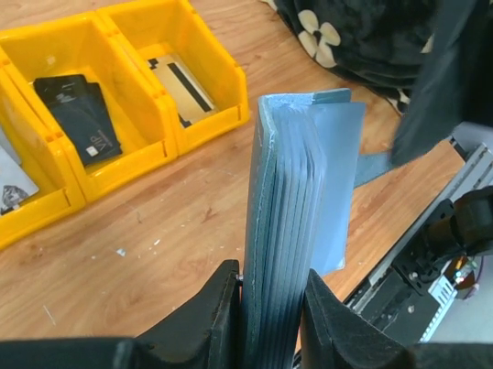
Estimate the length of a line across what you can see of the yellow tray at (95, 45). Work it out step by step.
Physical size ≈ 18.6 cm
Edges: (16, 29), (103, 195)
Size in pixels = √((103 - 16)² + (195 - 29)²) = 187 px
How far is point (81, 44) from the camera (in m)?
0.453
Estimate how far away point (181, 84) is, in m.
0.540
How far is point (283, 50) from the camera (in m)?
0.663
